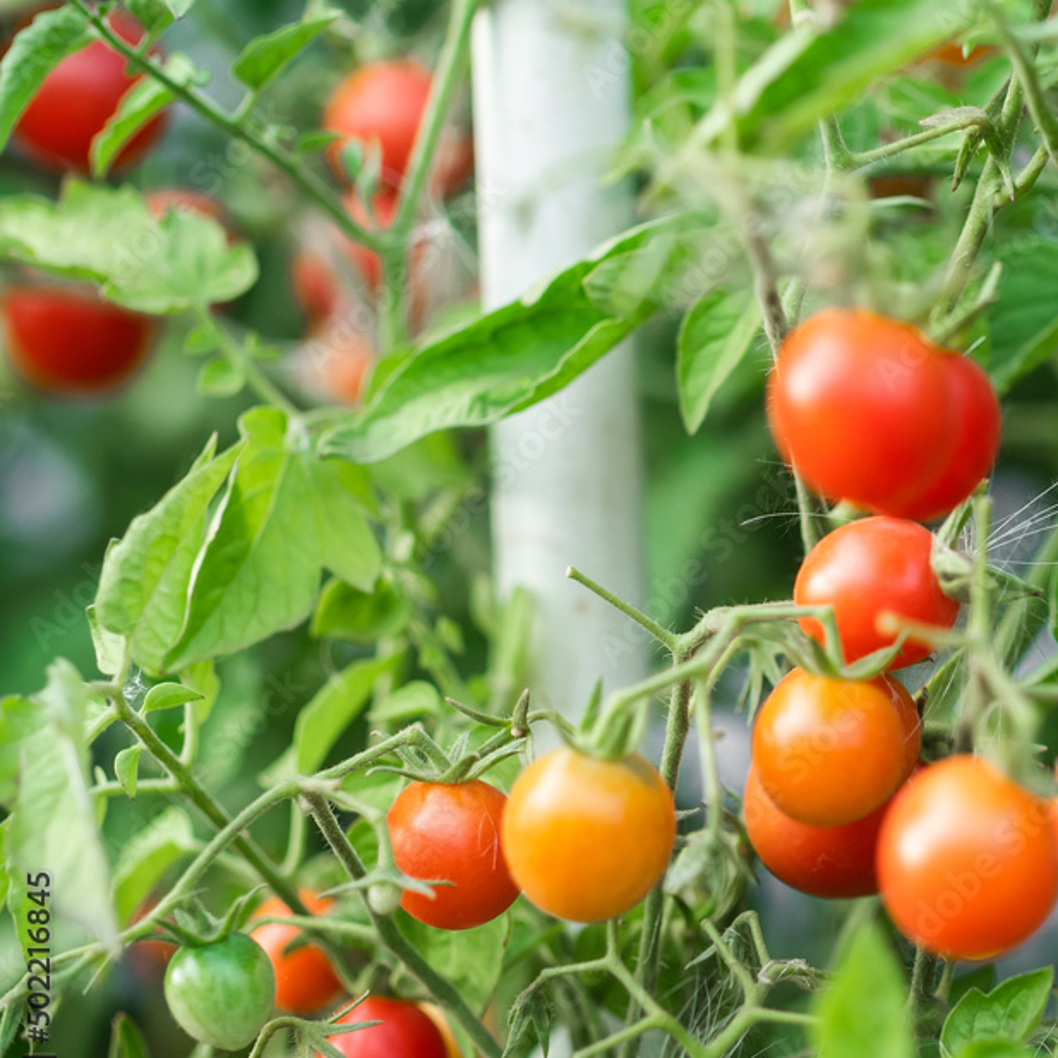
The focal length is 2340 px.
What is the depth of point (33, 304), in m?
0.615
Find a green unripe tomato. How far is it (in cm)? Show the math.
Position in the image: (222, 991)
Opposite edges: (220, 1048), (225, 937)
Size in pixels = √((225 − 220)² + (1048 − 937)²) = 111 px
Actual size ≈ 1.6 cm
Depth = focal length × actual size ÷ size in pixels = 2340 × 1.6 ÷ 111 = 33.7 cm
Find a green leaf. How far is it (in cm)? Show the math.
Position in the image: (510, 352)
Opposite edges: (331, 455), (678, 242)
Size in pixels = √((678 − 331)² + (455 − 242)²) = 407 px
Actual size ≈ 6.5 cm
Depth = focal length × actual size ÷ size in pixels = 2340 × 6.5 ÷ 407 = 37.4 cm
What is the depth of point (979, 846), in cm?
28.3
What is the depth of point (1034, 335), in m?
0.417
